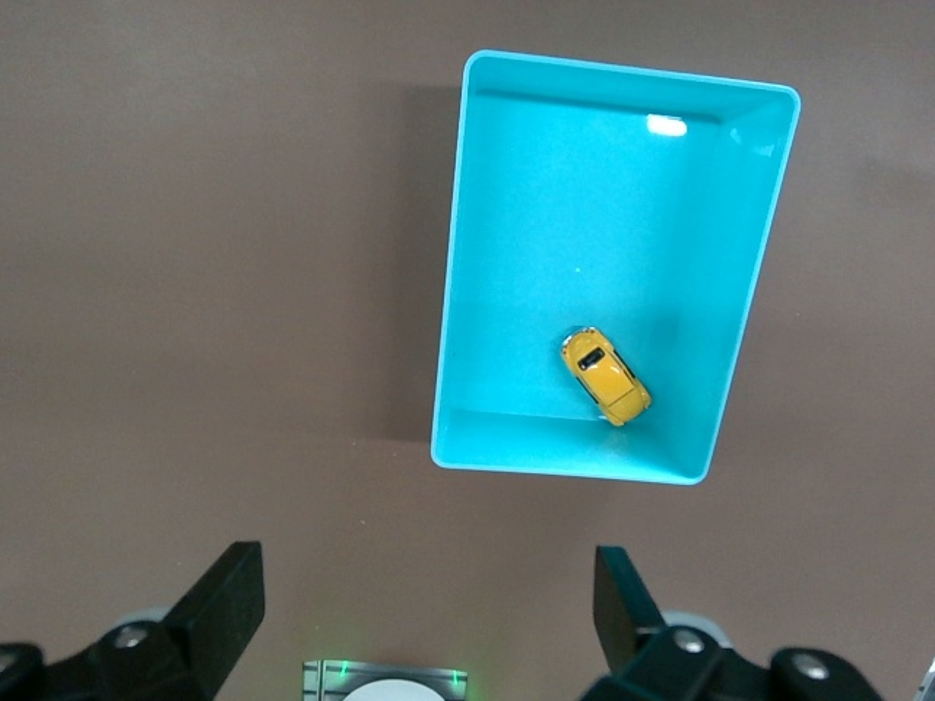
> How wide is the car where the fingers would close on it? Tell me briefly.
The breadth of the car is about 45 millimetres.
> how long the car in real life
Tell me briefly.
End to end, the car spans about 104 millimetres.
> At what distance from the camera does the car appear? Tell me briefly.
The depth of the car is 532 millimetres.
